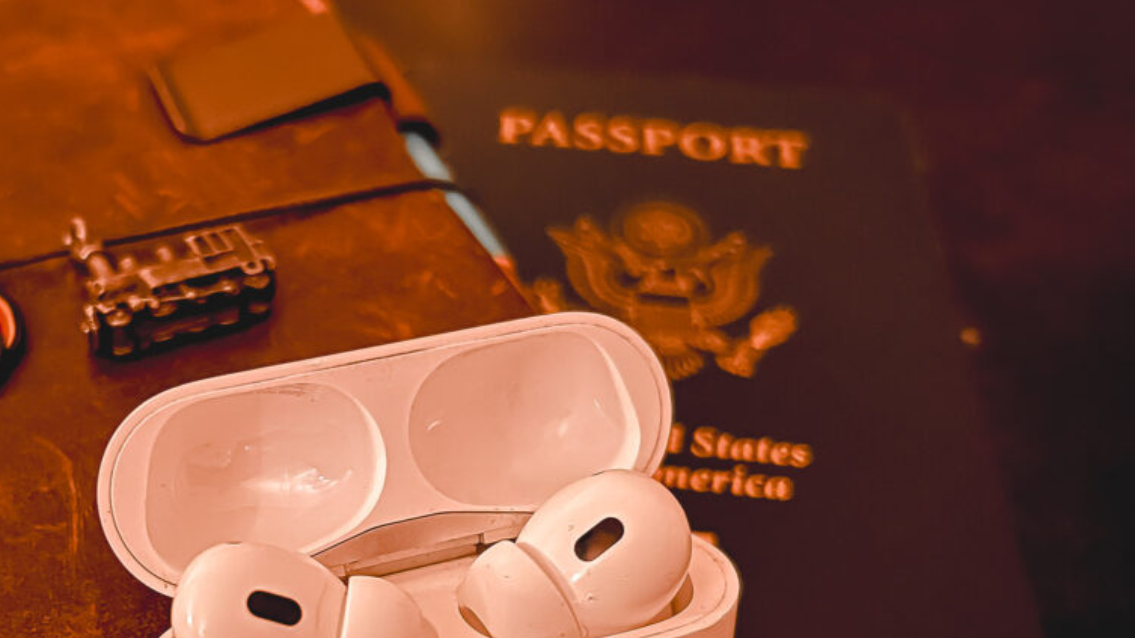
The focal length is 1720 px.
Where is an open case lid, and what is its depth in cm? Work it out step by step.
Location: (383, 447)
Opposite edges: (101, 503), (666, 386)
Apparent size = sqrt((666 - 101)**2 + (503 - 386)**2) = 577 px
True size ~ 6.4 cm
Depth = focal length * true size / apparent size = 1720 * 6.4 / 577 = 19.1 cm
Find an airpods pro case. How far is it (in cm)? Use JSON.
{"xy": [422, 530], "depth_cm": 18.9}
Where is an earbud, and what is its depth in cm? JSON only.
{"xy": [291, 632], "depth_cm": 16.5}
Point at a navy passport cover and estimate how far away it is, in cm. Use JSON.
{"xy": [780, 362], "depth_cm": 24.4}
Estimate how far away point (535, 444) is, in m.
0.197
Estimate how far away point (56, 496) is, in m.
0.203
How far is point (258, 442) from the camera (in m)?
0.191
